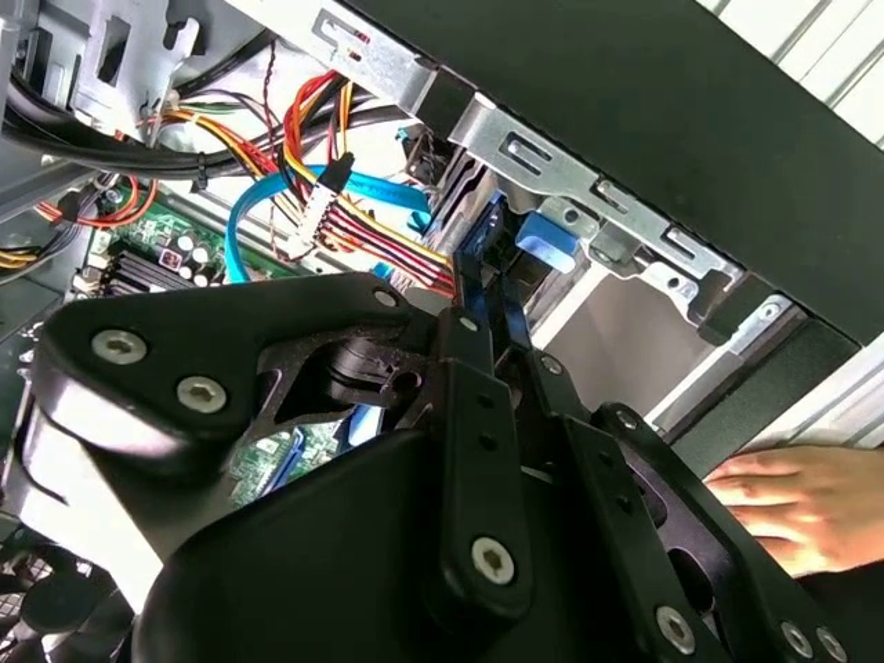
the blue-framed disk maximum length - 1.6 centimeters
